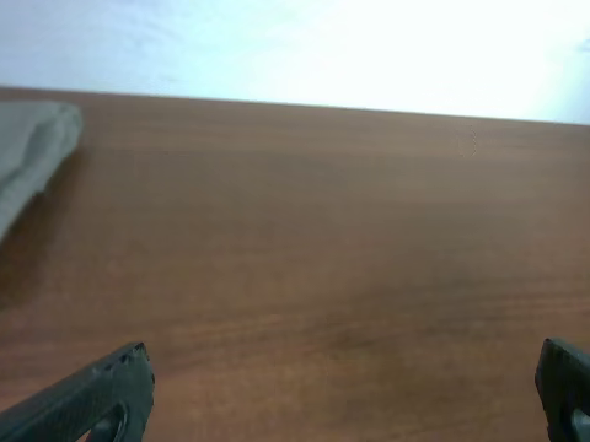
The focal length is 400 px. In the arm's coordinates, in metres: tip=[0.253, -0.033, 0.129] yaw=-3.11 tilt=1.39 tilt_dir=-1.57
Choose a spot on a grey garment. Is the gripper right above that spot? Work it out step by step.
Grey garment: pixel (15, 136)
Going straight down, the gripper lands: below the picture
Gap right in the picture ≈ -0.269 m
Gap up in the picture ≈ 0.254 m
Picture right, in the arm's axes = (cos(yaw), sin(yaw)) = (cos(-3.11), sin(-3.11)) = (-1.000, -0.032)
Picture up, in the arm's axes = (-sin(yaw), cos(yaw)) = (0.032, -1.000)
Move = gap right × picture right + gap up × picture up = -0.269 × (-1.000, -0.032) + 0.254 × (0.032, -1.000) = (0.277, -0.245) m
Target = tip + move = (0.253, -0.033) + (0.277, -0.245) = (0.530, -0.278) m
Distance to move = √(0.277² + (-0.245)²) = 0.370 m
Lined up (within 0.02 m)? 0.370 ≥ 0.02, so no
